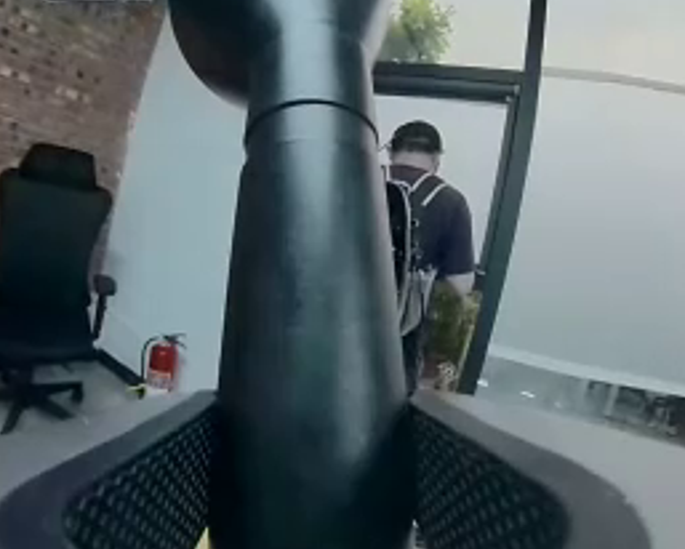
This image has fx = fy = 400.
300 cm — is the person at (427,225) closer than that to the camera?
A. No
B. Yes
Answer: B
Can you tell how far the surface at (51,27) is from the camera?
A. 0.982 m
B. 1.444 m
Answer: B
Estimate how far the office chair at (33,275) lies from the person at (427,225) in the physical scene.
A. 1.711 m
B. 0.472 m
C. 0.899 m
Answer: A
